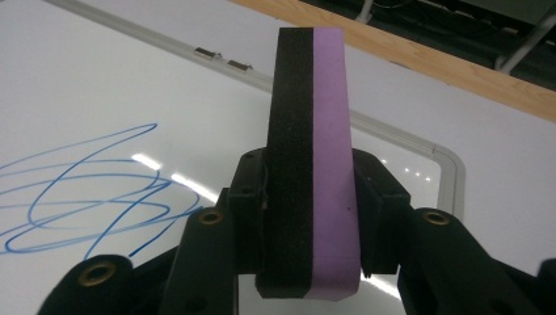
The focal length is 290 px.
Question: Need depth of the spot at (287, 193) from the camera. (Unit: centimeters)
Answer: 8.4 centimeters from the camera.

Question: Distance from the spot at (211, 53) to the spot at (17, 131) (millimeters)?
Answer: Roughly 154 millimeters.

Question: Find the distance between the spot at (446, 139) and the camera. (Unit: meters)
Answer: It's 0.243 meters away.

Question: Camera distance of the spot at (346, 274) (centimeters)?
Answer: Estimated at 7.4 centimeters.

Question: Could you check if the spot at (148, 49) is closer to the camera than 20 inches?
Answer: yes

